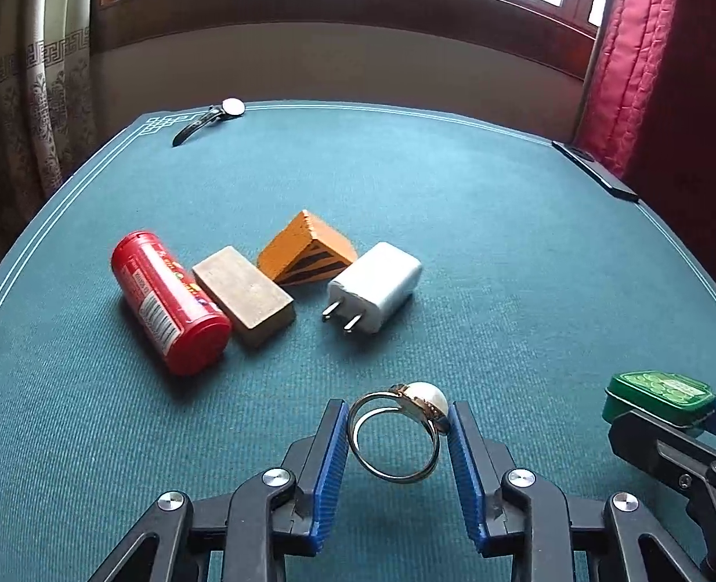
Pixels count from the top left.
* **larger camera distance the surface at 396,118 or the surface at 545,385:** the surface at 396,118
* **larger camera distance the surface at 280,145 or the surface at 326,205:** the surface at 280,145
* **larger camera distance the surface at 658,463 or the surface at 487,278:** the surface at 487,278
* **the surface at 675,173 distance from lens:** 42.9 centimeters
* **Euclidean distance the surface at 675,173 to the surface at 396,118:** 51.6 centimeters
